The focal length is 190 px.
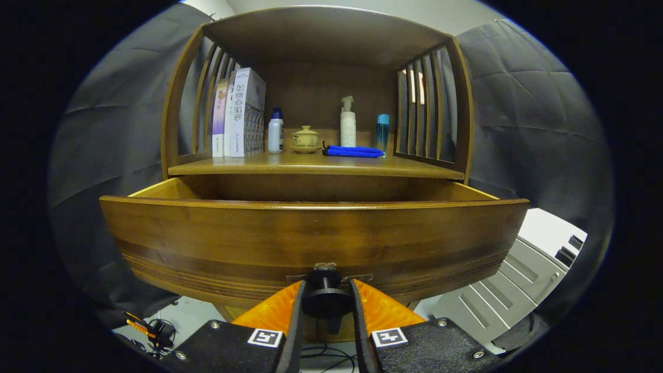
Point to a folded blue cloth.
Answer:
(353, 151)

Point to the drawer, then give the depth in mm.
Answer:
(179, 187), 257 mm

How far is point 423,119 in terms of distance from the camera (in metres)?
0.446

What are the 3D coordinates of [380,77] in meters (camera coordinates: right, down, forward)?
(0.167, -0.429, 0.550)

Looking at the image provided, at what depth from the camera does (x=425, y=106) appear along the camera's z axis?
16.12 inches

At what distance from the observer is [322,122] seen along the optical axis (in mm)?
579

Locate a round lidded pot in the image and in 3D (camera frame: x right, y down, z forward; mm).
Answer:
(305,140), at (-64, -133, 473)

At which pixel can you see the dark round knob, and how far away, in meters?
(325,299), 0.108 meters

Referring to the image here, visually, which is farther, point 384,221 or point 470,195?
point 470,195

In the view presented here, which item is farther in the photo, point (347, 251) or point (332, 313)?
point (347, 251)

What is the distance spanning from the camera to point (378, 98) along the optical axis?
22.53 inches

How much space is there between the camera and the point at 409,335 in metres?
0.053

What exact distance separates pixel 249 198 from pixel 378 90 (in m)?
0.547

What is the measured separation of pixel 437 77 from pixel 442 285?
0.467 m

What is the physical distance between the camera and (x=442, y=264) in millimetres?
153

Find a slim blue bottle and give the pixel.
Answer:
(382, 131)

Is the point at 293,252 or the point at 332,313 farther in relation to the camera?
the point at 293,252

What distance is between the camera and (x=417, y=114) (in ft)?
1.486

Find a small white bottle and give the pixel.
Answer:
[275,132]

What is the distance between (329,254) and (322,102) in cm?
55.7

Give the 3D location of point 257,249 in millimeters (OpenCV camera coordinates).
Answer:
(-56, 54, 134)

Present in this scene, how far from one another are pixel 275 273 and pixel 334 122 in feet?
1.793

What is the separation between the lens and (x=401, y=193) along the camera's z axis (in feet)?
1.402
